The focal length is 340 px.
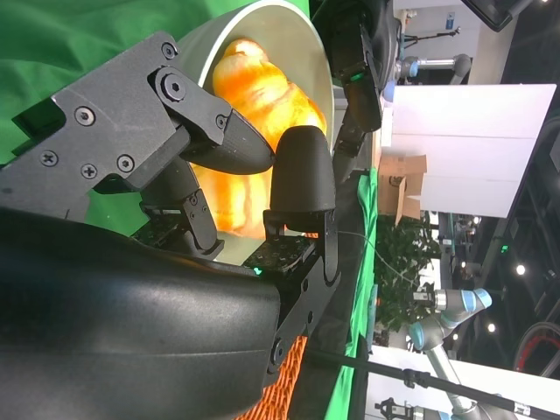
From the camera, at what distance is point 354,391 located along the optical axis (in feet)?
3.575

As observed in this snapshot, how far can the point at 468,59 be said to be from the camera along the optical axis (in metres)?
2.397

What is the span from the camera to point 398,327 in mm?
4116

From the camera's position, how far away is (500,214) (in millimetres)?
2544

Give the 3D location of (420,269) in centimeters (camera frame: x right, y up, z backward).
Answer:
(168.7, -75.7, -420.3)

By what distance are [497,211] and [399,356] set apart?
1.444m

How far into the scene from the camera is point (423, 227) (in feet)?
14.222

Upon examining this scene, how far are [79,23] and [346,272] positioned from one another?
3.188ft

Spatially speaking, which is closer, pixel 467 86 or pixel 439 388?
pixel 439 388

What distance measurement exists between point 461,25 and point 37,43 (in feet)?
13.880

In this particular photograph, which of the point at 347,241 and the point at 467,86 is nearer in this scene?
the point at 347,241

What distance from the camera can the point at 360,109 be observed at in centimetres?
30.8

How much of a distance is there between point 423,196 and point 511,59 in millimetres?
2433

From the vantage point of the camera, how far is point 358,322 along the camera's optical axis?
1127 millimetres

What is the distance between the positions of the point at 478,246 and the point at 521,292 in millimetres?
786

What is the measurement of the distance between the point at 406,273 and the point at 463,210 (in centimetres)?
179.8

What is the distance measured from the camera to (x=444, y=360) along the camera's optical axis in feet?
4.884

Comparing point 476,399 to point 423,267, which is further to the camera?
point 423,267

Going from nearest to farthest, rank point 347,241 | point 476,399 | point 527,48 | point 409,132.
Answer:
point 476,399
point 347,241
point 409,132
point 527,48

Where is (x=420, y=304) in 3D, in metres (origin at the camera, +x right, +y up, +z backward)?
(0.495, -0.347, -1.232)

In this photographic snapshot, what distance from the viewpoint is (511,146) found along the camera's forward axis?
7.168 ft

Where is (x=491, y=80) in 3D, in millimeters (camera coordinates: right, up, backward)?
(2390, 1491, -3885)

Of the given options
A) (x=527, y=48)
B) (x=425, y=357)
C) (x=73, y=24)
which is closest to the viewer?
(x=73, y=24)
